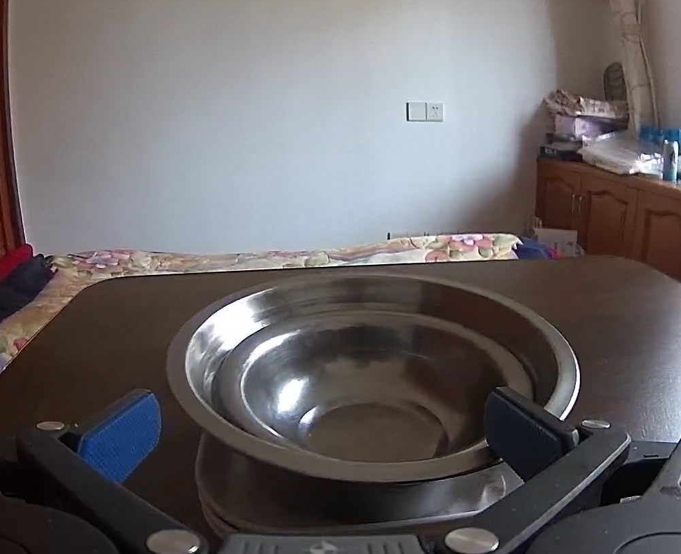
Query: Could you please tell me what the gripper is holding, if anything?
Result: The gripper's jaws are open and it doesn't appear to be holding anything.
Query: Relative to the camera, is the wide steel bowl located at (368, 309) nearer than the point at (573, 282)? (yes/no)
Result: yes
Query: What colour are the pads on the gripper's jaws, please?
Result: Dark blue
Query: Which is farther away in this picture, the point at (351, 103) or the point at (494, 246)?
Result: the point at (351, 103)
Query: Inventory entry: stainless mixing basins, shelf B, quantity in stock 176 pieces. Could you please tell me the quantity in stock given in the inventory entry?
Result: The entry gives a quantity of 176 pieces in stock.
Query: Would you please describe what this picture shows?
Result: An open gripper faces shiny metal bowls, one inside another, on a dark table, with a floral-covered surface, a pale wall and a wooden cabinet behind.
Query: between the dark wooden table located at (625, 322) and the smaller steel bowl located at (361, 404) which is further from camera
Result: the dark wooden table
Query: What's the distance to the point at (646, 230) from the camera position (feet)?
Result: 5.2 ft
